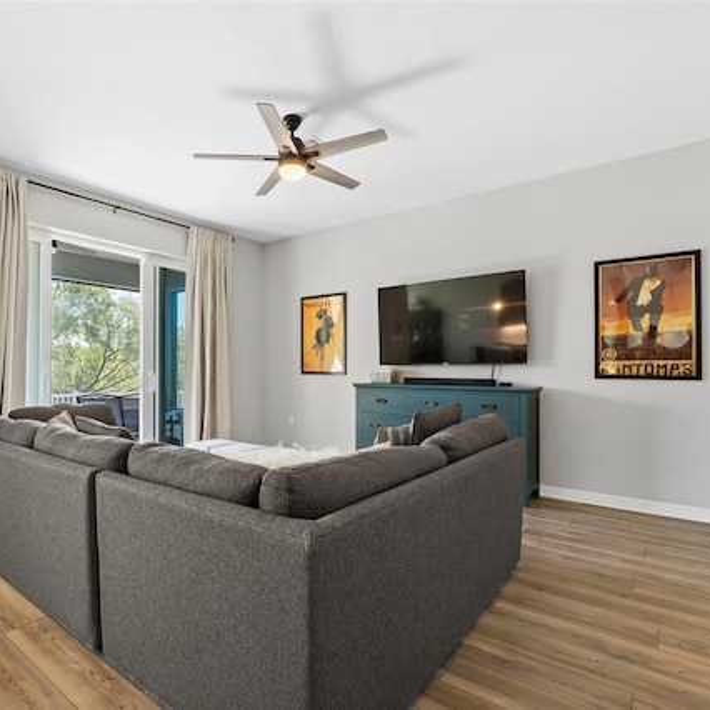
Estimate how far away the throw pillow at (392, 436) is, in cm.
224.8
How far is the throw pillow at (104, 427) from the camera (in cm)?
244.1
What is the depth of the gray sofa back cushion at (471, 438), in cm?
218.9
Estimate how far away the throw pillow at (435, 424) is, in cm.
229.1
